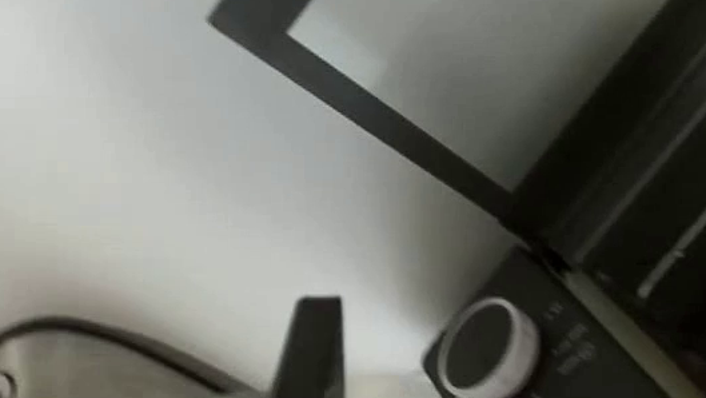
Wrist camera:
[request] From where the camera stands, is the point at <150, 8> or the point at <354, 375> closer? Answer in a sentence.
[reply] The point at <150, 8> and the point at <354, 375> differ in depth, and the closer of them is the point at <150, 8>.
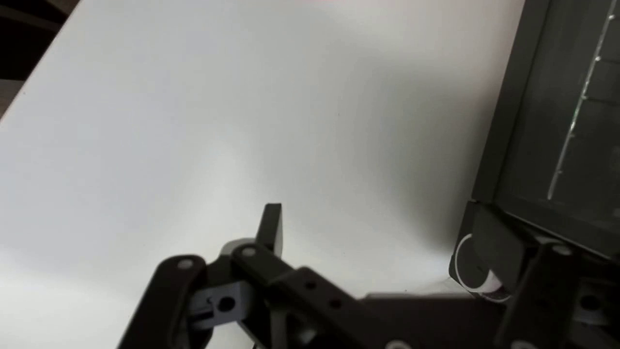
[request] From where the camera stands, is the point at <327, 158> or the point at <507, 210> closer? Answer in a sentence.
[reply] The point at <327, 158> and the point at <507, 210> differ in depth, and the closer of them is the point at <507, 210>.
